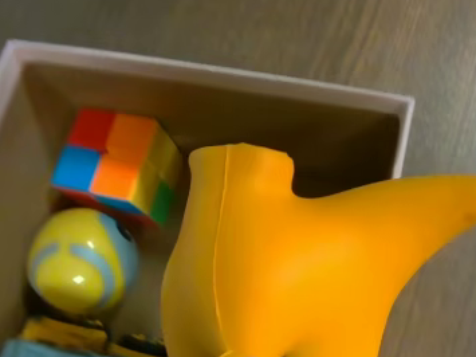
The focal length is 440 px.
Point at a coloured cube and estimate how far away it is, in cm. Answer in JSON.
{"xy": [115, 173], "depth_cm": 23.4}
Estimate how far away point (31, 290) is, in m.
0.252
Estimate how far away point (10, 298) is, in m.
0.235
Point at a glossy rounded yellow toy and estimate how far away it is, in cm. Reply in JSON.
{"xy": [83, 254], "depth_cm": 22.0}
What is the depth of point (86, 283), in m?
0.221
